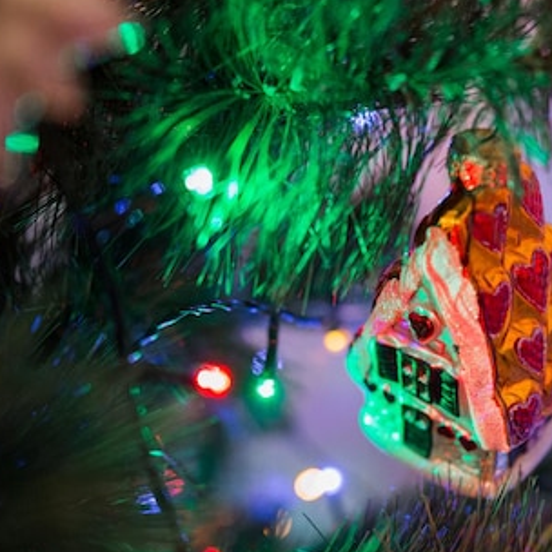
Estimate the camera's range to the house-shaped ornament at x=474, y=331.
a) 32 centimeters
b) 69 centimeters
Answer:
a) 32 centimeters
